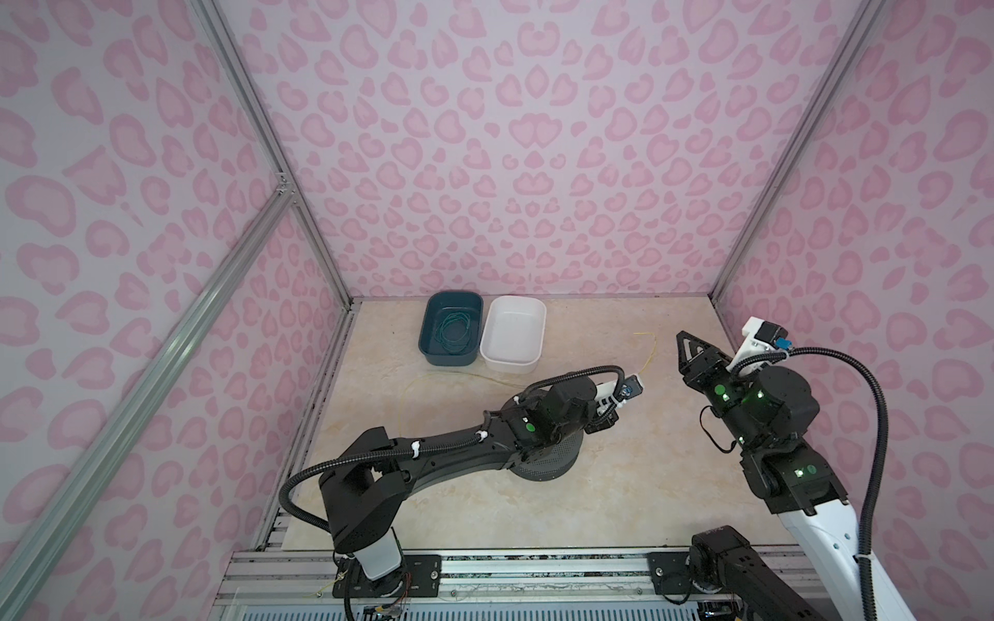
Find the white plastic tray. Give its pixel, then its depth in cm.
(513, 332), 116.0 cm
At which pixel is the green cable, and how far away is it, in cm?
(455, 347), 109.3 cm
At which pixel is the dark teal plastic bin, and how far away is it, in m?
(451, 333), 1.163 m
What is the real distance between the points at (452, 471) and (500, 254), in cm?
76.0
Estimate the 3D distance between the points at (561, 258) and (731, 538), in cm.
78.6
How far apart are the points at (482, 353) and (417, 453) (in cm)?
55.4
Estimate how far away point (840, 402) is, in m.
0.822
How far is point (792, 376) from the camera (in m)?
0.484
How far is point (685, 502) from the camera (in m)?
0.844
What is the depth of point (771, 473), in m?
0.476
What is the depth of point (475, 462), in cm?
52.7
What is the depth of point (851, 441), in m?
0.794
